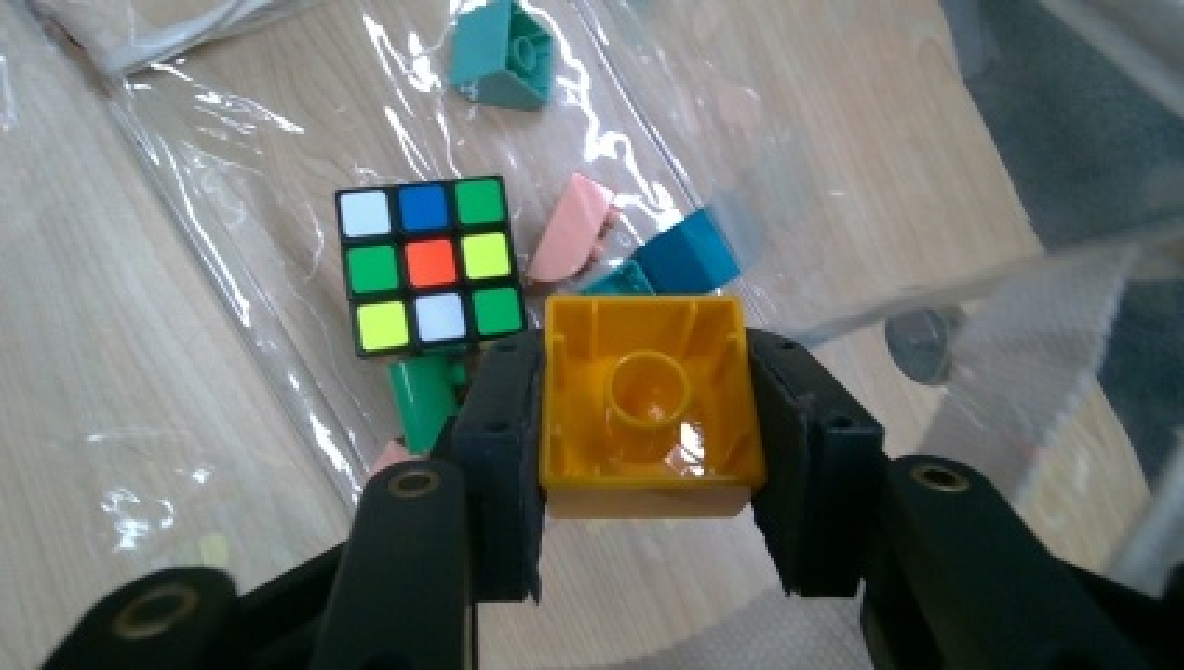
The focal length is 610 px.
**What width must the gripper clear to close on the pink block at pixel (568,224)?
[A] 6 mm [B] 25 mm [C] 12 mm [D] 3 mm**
B

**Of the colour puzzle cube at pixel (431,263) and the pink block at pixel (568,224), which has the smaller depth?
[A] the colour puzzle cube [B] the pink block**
A

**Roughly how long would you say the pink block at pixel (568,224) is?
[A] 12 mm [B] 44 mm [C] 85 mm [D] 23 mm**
B

